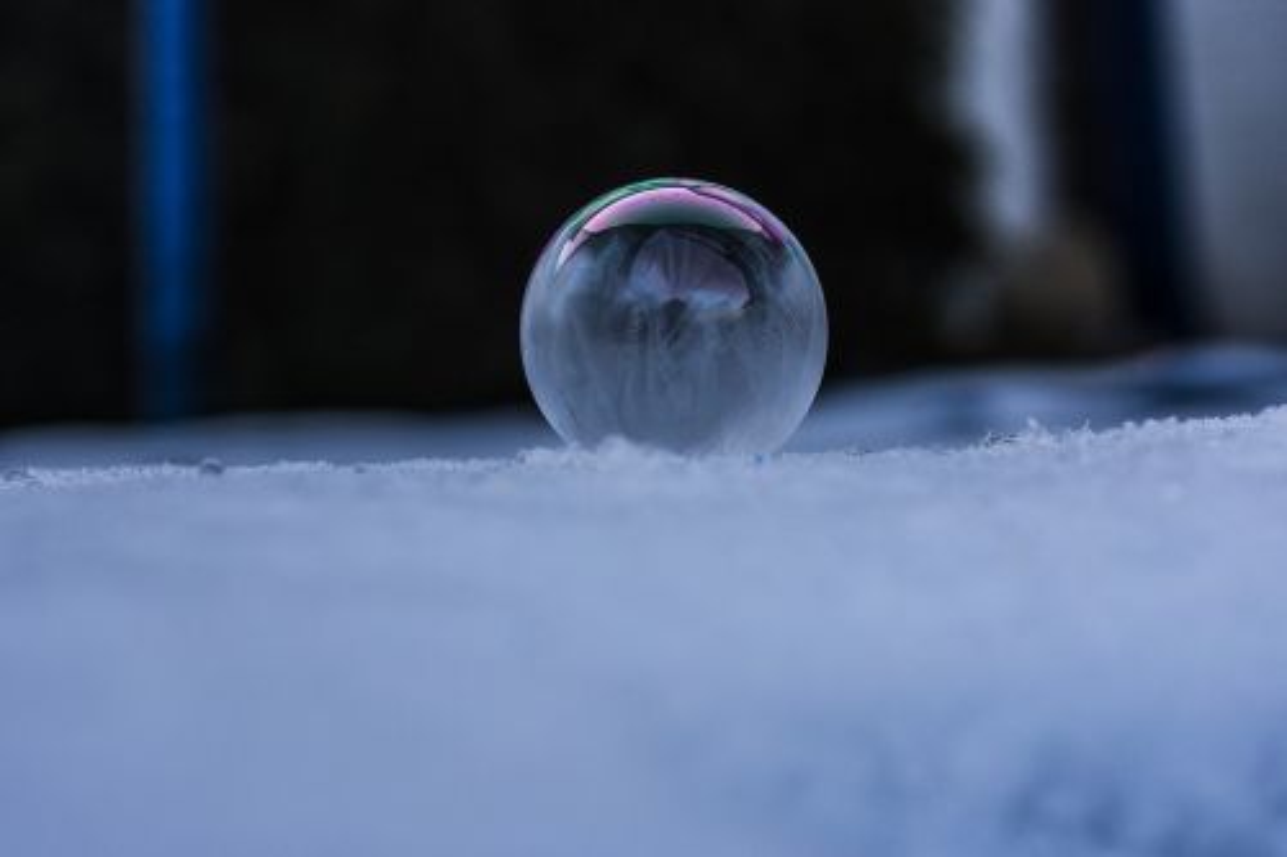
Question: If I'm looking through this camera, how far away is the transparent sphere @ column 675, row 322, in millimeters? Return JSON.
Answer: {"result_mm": 352}

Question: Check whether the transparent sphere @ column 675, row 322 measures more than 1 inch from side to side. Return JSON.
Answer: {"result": true}

